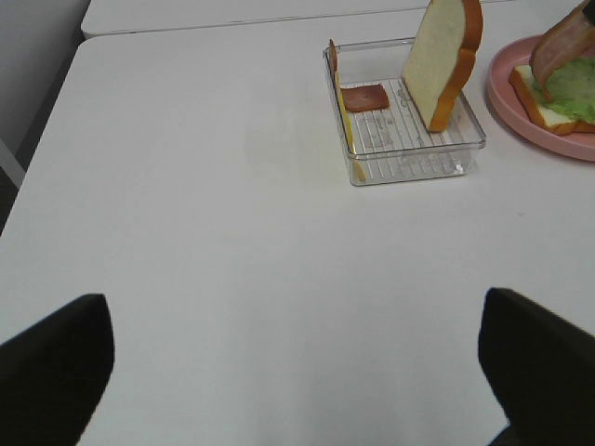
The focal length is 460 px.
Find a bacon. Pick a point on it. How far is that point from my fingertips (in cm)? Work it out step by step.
Where the fingertips would meet: at (295, 323), depth ≈ 12.1 cm
Bacon: at (571, 36), depth ≈ 45.8 cm
Forward = object depth − fingertip depth = 45.8 − 12.1 = 33.7 cm
Right of the fingertips ≈ 27.3 cm
Down from the fingertips ≈ -19.6 cm
Distance = √(forward² + right² + down²) = √(33.7² + 27.3² + (-19.6)²) = 47.6 cm
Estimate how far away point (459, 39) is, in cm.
44.3
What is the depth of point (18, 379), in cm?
8.2
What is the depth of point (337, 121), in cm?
53.5
